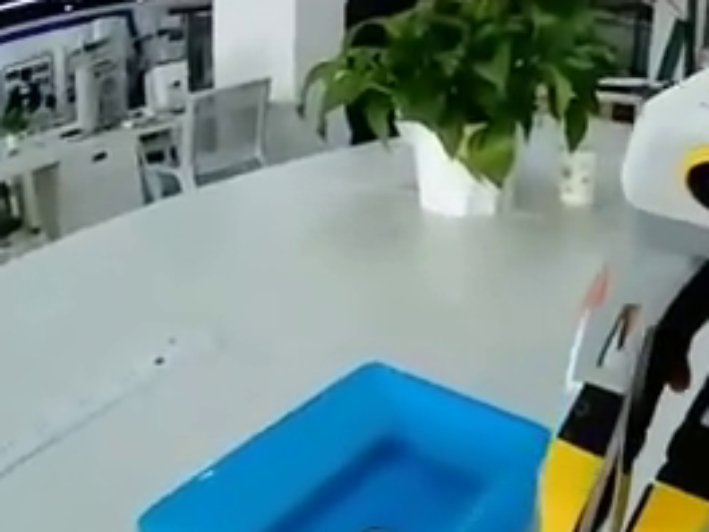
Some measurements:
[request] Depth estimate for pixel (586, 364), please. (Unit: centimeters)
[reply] 17.6 centimeters.
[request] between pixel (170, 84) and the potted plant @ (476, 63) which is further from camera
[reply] Pixel (170, 84).
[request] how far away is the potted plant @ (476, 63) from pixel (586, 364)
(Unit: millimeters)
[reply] 480 millimeters.
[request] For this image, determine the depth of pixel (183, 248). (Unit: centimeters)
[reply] 75.9 centimeters.
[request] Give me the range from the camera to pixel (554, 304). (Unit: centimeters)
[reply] 47.6 centimeters.
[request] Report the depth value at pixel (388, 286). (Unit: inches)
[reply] 21.8 inches.
